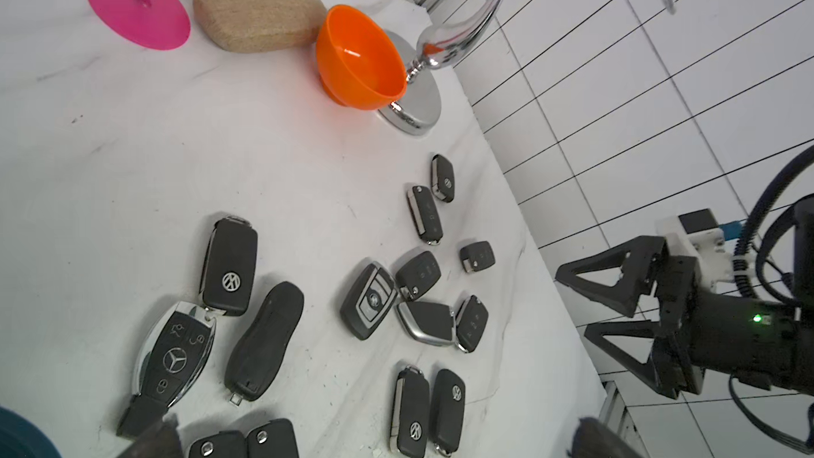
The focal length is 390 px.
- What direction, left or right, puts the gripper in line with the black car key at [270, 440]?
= left
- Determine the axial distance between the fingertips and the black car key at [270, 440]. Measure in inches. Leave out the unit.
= 3.8
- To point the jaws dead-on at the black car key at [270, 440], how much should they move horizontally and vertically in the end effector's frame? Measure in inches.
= left: 2.4 and down: 5.6
